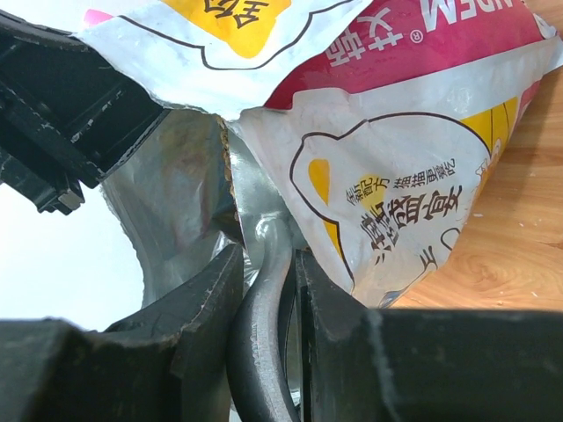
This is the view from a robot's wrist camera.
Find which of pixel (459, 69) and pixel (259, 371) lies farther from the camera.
Pixel (459, 69) is the more distant one.
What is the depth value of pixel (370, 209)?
About 17.6 centimeters.
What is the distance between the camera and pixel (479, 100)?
Depth: 21.3 centimeters.
